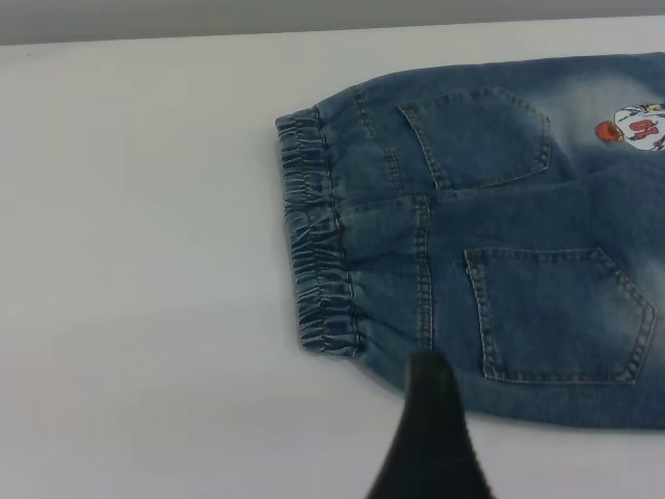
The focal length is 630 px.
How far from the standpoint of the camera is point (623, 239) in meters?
0.502

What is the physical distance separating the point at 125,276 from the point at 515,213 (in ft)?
1.042

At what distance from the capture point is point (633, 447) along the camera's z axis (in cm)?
44.9

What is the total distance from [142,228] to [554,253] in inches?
13.16

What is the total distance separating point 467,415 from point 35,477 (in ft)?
0.947

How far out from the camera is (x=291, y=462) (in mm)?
425

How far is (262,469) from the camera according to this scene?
1.382 feet

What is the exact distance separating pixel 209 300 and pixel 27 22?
1.361 ft

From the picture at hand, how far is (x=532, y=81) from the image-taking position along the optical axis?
0.616m

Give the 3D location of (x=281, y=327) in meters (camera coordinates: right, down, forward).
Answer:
(-0.045, 0.054, 0.484)

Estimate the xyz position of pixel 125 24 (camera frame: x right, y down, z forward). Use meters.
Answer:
(-0.237, -0.258, 0.712)

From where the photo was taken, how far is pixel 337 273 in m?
0.491

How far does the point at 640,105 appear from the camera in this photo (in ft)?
1.986

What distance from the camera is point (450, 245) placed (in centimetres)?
50.7

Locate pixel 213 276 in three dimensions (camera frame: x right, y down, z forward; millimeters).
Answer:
(-101, 15, 508)

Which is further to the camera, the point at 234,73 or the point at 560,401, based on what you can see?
the point at 234,73

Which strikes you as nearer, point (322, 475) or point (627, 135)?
point (322, 475)

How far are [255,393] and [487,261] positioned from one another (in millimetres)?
204

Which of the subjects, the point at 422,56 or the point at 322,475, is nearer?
the point at 322,475

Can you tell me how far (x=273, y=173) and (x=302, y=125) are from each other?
0.167 ft

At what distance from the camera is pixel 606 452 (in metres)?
0.445
